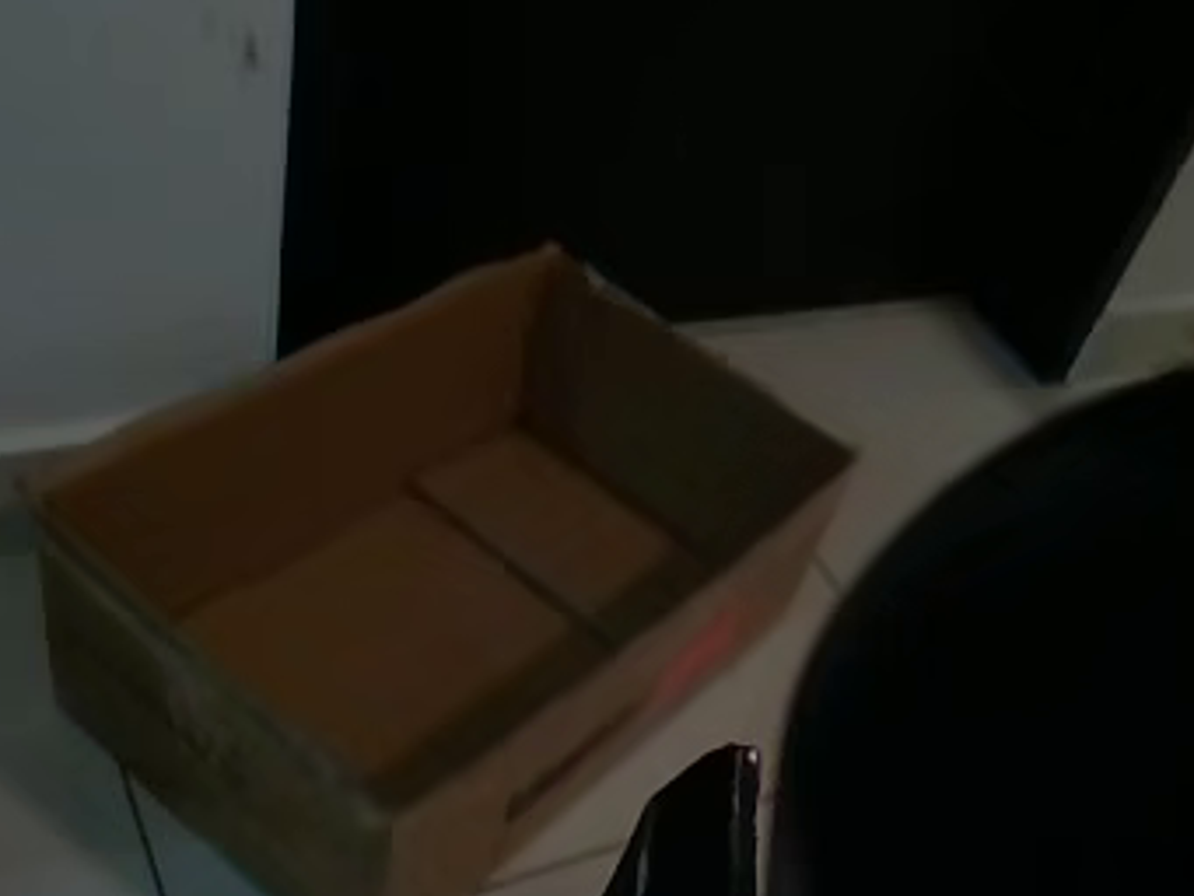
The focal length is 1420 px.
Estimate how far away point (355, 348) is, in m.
0.954
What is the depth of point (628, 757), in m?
1.002
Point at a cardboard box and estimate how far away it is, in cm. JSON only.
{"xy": [453, 470], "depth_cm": 113.8}
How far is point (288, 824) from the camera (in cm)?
79.7
